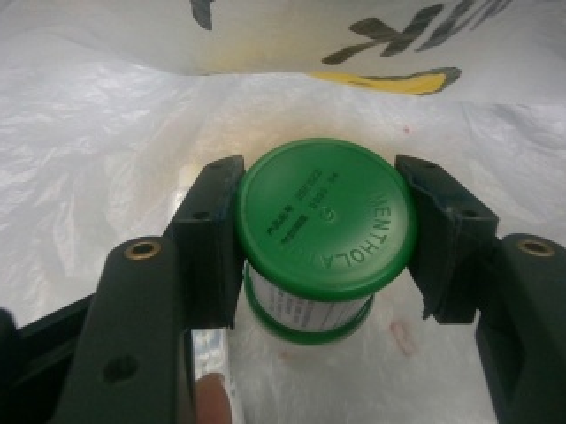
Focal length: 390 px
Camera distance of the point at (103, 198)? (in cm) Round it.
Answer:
17 centimeters, roughly.
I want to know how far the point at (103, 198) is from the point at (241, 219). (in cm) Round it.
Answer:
My estimate is 12 centimeters.
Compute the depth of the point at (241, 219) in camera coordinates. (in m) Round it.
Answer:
Somewhere near 0.07 meters.
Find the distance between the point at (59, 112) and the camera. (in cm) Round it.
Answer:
The camera is 20 centimeters from the point at (59, 112).
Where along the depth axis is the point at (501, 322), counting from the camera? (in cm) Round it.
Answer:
Its depth is about 6 centimeters.
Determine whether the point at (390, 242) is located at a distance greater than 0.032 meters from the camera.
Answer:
yes
